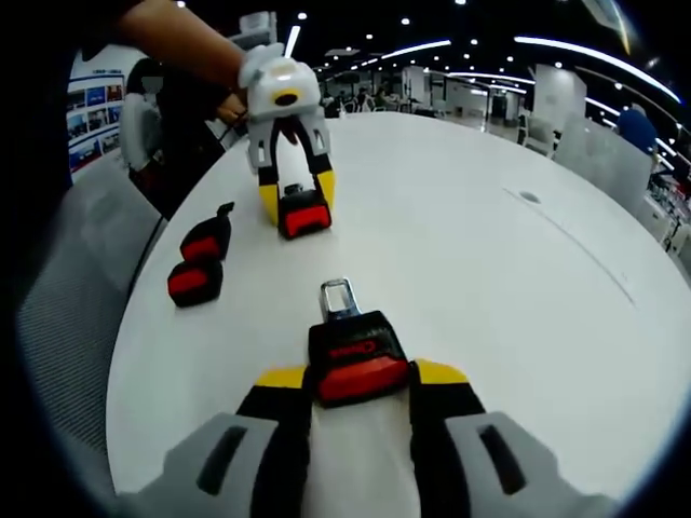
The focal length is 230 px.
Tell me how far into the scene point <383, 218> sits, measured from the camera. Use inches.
Point <383, 218> sits about 9.7 in away.
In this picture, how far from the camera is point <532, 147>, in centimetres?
It's roughly 176.5 cm from the lens.
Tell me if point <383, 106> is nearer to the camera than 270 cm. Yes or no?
no
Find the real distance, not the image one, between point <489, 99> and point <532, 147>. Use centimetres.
They're about 356.6 cm apart.
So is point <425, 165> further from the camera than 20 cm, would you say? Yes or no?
yes
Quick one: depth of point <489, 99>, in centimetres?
Close to 373.6 cm.
